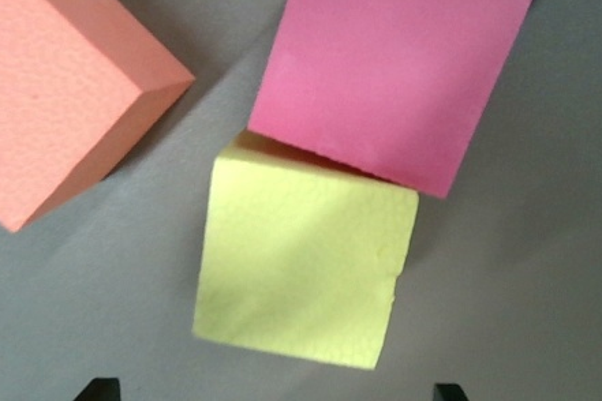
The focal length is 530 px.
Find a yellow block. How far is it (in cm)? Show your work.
Location: (307, 235)
Edges: (206, 231), (398, 273)
Apparent size = sqrt((398 - 206)**2 + (273 - 231)**2) = 197 px
Actual size ~ 5.8 cm
Depth = focal length * actual size / apparent size = 530 * 5.8 / 197 = 15.6 cm
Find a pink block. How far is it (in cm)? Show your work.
Location: (395, 40)
Edges: (283, 19), (486, 98)
Apparent size = sqrt((486 - 283)**2 + (98 - 19)**2) = 218 px
Actual size ~ 5.9 cm
Depth = focal length * actual size / apparent size = 530 * 5.9 / 218 = 14.3 cm
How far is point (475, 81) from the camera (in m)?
0.142
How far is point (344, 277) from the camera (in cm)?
15.7
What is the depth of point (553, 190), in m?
0.211
